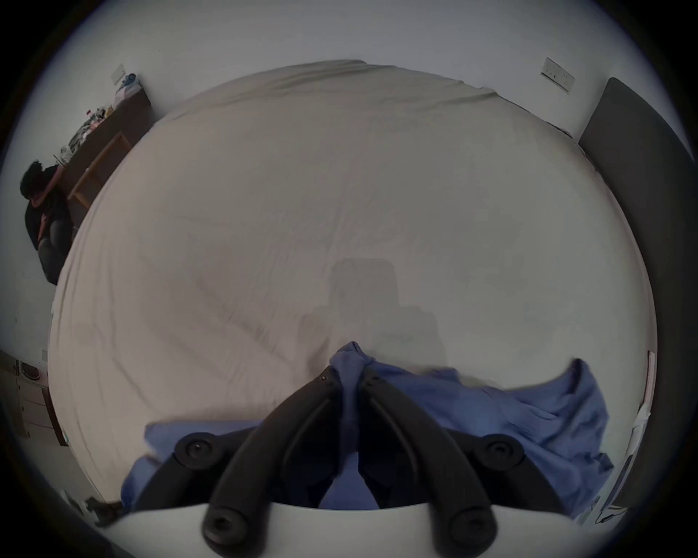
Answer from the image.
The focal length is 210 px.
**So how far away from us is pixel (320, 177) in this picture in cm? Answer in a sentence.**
Its depth is about 21.3 cm.

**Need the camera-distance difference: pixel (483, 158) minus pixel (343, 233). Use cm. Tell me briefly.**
4.7 cm more distance.

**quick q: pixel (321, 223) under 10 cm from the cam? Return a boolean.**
False

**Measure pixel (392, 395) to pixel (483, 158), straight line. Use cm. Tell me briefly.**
Around 33.0 cm.

